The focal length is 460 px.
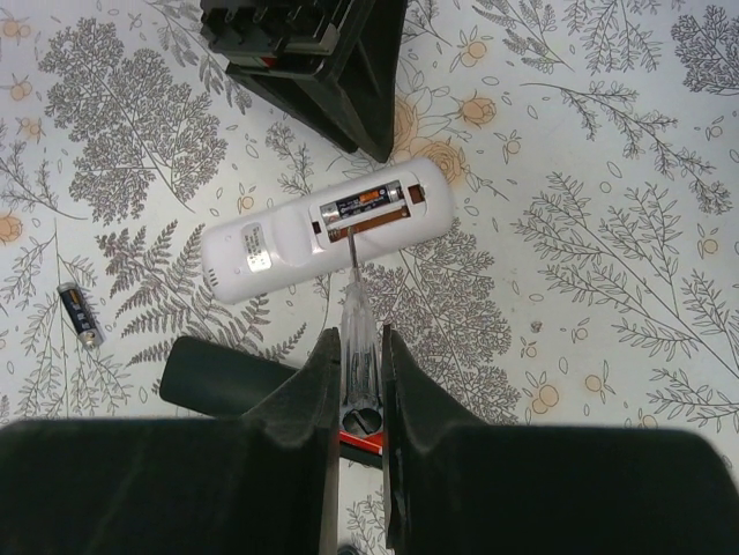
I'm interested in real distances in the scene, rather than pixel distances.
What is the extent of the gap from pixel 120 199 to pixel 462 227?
21.1 centimetres

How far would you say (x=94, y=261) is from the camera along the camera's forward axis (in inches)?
10.98

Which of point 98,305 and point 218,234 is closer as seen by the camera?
point 218,234

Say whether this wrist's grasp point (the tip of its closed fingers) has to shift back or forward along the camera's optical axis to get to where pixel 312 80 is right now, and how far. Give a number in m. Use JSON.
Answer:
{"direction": "forward", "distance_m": 0.029}

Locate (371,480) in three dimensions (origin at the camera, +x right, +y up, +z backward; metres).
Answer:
(0.001, -0.107, -0.245)

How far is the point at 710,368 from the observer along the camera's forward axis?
23.3 cm

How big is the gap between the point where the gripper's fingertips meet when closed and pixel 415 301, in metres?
0.11

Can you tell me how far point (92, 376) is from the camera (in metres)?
0.27

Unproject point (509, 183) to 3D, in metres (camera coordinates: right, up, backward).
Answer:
(0.079, 0.056, -0.256)

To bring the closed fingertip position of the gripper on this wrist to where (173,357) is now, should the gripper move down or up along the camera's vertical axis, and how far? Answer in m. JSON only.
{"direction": "down", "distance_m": 0.023}

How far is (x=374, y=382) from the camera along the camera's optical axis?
122mm

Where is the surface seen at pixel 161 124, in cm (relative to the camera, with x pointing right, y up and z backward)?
(-13.2, 10.0, -28.5)

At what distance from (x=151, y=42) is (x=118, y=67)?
28mm

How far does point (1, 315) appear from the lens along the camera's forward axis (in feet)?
0.93

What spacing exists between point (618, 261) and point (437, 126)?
0.413ft

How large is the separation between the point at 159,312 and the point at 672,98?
31.9 cm

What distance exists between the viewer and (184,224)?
27.5 cm

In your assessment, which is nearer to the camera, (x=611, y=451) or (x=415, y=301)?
(x=611, y=451)

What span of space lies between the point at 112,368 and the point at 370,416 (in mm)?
218

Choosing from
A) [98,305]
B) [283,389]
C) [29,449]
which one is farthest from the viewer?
[98,305]

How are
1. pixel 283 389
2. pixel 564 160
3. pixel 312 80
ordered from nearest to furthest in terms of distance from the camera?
1. pixel 283 389
2. pixel 312 80
3. pixel 564 160

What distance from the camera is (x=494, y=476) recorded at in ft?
0.11

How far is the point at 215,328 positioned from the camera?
0.870 feet

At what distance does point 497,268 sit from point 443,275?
0.096 ft

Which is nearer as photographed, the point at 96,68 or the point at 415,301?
the point at 415,301

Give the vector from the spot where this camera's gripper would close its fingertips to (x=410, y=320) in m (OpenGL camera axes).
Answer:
(0.024, -0.002, -0.104)

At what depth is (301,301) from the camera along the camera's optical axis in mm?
261
